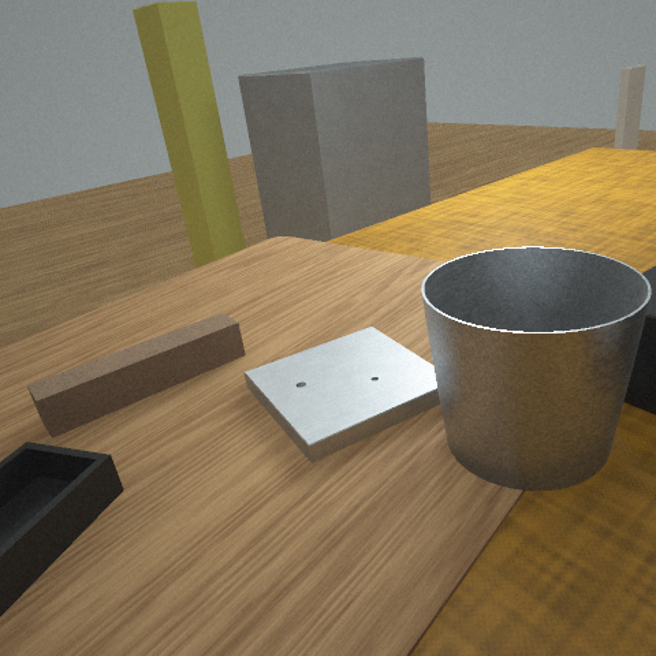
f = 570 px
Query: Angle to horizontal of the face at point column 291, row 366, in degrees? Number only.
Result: 0
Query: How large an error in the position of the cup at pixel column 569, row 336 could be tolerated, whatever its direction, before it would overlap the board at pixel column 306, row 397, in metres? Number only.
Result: 0.008
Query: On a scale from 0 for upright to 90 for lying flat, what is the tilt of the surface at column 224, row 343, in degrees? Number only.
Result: 0
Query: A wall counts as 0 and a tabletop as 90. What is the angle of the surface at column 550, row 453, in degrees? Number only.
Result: 6
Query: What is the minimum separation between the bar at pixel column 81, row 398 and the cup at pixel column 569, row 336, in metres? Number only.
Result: 0.149
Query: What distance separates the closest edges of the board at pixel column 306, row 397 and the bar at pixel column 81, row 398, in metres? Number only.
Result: 0.037
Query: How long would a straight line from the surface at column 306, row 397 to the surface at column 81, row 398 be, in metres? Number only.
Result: 0.126
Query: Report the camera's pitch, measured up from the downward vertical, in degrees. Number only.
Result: 64
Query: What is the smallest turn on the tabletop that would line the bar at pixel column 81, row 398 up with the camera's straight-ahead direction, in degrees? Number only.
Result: 57
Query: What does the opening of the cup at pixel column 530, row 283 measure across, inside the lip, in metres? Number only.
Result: 0.090
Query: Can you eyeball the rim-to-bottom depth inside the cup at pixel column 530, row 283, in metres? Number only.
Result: 0.074
